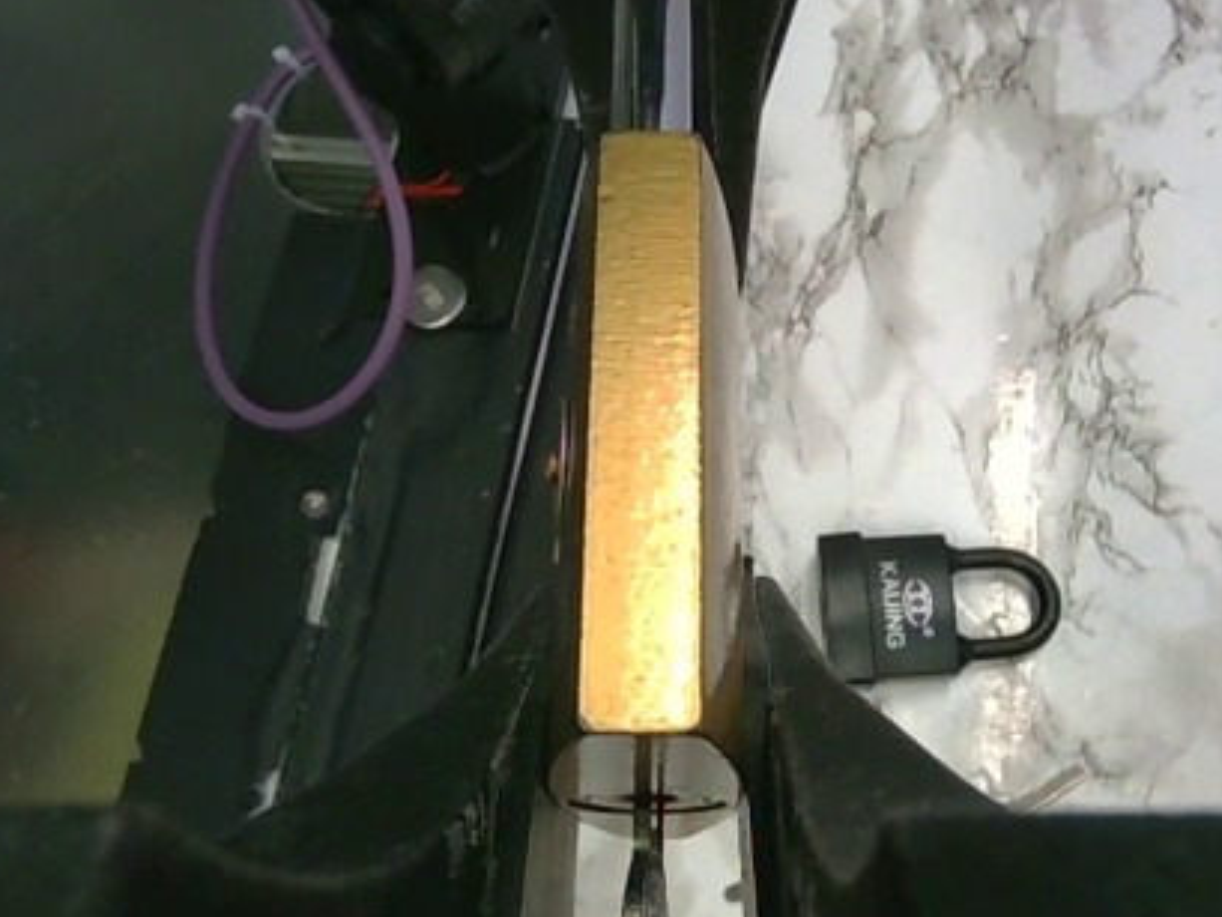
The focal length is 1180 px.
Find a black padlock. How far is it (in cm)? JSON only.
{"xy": [885, 583], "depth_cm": 42.6}
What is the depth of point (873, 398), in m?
0.479
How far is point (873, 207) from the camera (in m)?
0.508
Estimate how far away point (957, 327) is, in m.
0.486
